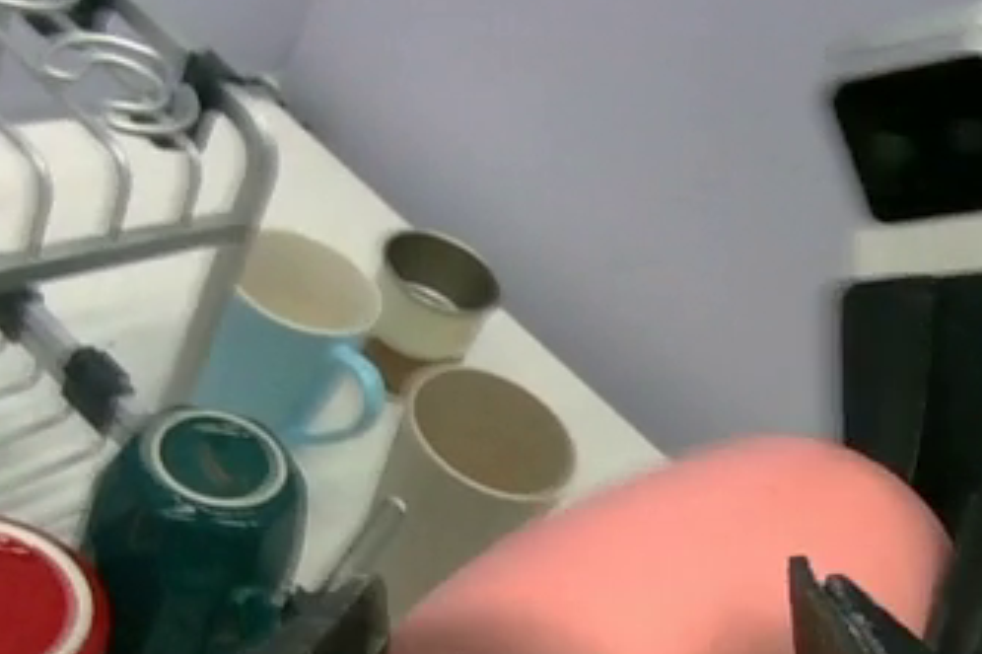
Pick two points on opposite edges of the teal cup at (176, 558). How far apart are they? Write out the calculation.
Actual size ≈ 6.8 cm
Edges: (97, 564), (300, 549)
Apparent size = √((300 - 97)² + (564 - 549)²) = 204 px
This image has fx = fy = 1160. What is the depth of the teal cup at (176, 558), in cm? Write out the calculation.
Depth = focal length × actual size / apparent size = 1160 × 6.8 / 204 = 38.7 cm
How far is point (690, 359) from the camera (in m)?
0.86
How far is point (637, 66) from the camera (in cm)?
80.9
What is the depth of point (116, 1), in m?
0.42
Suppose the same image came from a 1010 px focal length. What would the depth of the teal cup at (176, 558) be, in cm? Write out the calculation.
Depth = focal length × actual size / apparent size = 1010 × 6.8 / 204 = 33.7 cm
